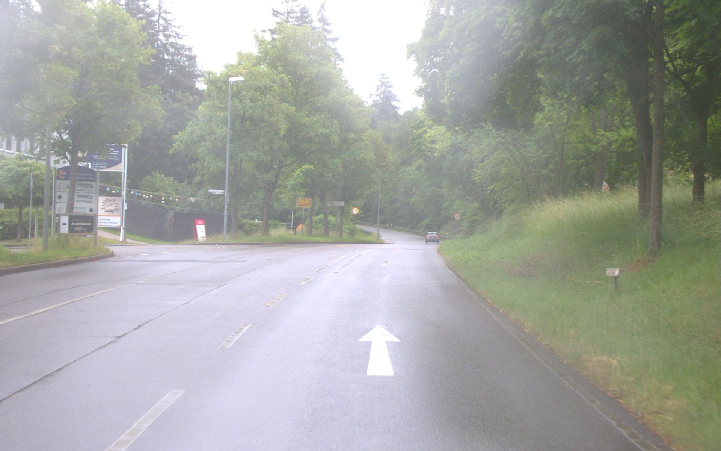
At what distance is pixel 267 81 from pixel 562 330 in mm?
56869

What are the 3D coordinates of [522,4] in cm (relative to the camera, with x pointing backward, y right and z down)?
(-2915, 373, -486)

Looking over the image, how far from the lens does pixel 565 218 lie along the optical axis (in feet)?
141

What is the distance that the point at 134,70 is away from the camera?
41855 mm

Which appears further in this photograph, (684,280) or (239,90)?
(239,90)

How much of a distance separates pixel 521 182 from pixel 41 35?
3566cm

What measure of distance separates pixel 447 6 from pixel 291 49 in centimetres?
4981

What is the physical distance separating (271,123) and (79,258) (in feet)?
121

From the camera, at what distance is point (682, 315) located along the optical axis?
17241mm

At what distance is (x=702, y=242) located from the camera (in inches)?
923

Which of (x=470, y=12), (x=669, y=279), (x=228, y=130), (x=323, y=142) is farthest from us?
(x=323, y=142)

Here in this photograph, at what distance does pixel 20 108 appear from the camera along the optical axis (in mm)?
32208

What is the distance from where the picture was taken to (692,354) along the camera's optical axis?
42.6 feet

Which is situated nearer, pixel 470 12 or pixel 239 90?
pixel 470 12

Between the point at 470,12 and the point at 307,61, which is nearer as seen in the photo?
the point at 470,12

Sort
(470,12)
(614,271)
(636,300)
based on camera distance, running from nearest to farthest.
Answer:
1. (636,300)
2. (614,271)
3. (470,12)

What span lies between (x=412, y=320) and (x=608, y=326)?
2.78m

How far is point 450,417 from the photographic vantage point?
31.0 feet

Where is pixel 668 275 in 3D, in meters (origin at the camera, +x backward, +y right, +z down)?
(-21.82, 5.26, 0.92)

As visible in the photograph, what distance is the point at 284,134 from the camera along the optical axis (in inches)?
2836

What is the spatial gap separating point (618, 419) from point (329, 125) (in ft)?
226

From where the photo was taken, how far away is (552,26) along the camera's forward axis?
78.3 feet

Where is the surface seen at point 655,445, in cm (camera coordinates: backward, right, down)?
(-858, 198, 148)
